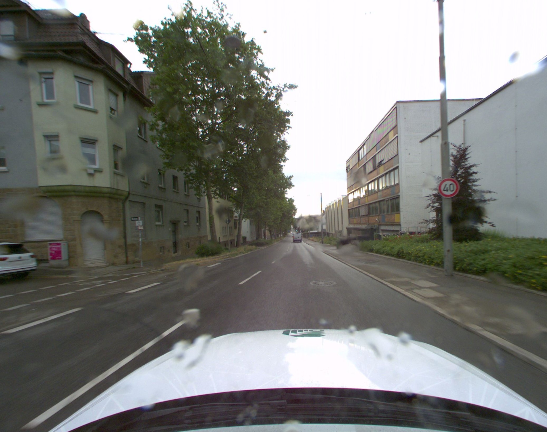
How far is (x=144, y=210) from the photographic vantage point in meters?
20.1

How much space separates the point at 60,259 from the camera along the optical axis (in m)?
14.8

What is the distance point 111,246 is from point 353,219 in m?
43.2

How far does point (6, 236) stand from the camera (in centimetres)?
1553

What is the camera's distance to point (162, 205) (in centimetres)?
2272

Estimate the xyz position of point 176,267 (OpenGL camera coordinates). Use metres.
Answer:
(-4.89, -2.67, -13.63)

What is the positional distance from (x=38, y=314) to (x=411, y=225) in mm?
29934

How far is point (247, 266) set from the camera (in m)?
12.8

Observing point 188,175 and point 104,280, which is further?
point 188,175

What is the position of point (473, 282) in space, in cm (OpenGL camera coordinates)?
(534, -174, -615)

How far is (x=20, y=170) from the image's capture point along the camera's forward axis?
50.9ft

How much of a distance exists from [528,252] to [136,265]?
61.6 feet

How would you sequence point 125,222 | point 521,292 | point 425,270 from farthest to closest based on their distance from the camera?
point 125,222 > point 425,270 > point 521,292

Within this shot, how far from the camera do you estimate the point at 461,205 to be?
457 inches

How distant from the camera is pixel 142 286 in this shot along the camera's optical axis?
29.3 ft

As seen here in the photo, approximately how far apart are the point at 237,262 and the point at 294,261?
136 inches

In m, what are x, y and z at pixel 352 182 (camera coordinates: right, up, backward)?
(16.13, 6.62, -50.05)

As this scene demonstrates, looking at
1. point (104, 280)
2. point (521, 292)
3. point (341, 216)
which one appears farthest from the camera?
point (341, 216)

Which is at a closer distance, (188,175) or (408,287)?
(408,287)

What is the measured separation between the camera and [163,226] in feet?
73.4

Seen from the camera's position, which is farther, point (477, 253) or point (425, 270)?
point (425, 270)

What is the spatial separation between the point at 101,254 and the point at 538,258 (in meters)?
19.6

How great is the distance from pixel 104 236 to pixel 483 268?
730 inches
